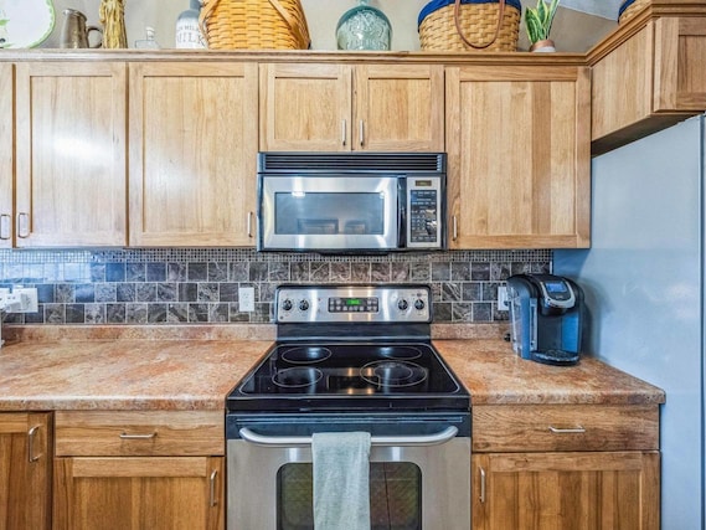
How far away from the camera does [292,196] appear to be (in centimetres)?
144

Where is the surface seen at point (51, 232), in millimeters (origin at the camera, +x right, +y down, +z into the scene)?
(-1177, -127, 1489)

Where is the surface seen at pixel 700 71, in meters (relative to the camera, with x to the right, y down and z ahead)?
(1.06, -0.59, 1.08)

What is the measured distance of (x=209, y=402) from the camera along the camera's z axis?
3.61 ft

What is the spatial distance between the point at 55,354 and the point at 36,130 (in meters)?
0.89

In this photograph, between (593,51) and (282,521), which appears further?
(593,51)

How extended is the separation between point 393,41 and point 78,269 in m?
1.88

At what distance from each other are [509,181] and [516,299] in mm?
477

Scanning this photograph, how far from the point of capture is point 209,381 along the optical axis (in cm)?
122

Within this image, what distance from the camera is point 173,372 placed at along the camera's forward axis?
1298mm

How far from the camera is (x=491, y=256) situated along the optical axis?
1.76 metres

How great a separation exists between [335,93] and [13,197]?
1320 millimetres

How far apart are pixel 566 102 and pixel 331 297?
4.18 ft

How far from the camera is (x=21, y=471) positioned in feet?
3.61

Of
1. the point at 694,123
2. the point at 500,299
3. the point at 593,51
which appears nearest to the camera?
the point at 694,123

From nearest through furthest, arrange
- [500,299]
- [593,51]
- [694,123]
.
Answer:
[694,123], [593,51], [500,299]

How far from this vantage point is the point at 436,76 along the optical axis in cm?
144

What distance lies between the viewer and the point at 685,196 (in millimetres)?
1006

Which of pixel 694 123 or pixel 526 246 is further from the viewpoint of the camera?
pixel 526 246

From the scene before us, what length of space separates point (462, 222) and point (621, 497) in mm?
1021

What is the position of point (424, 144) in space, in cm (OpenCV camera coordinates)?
(29, -47, 144)

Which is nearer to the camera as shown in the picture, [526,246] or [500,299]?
[526,246]

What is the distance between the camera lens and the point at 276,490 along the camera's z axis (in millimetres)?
1084
